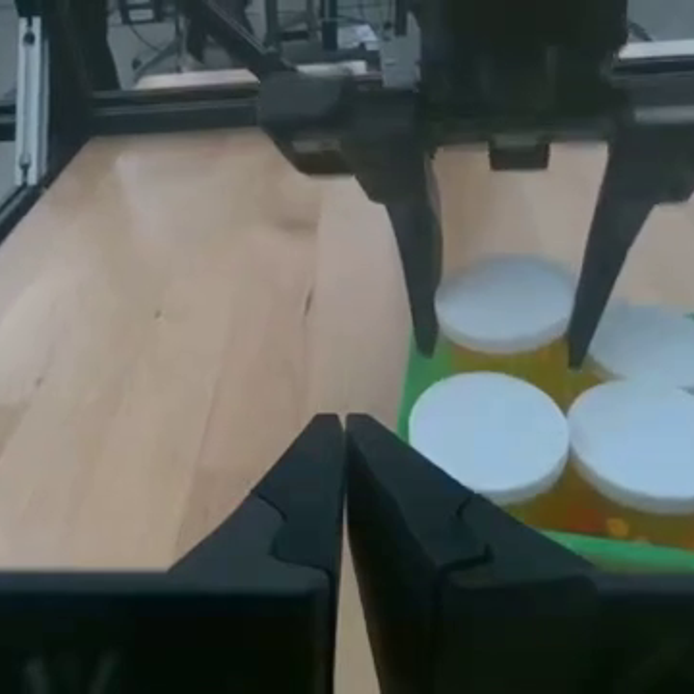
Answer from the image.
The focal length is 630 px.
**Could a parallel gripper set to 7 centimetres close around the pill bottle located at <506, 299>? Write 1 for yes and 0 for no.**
1

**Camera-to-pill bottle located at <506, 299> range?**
20.7 centimetres

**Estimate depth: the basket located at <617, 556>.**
16.5 centimetres

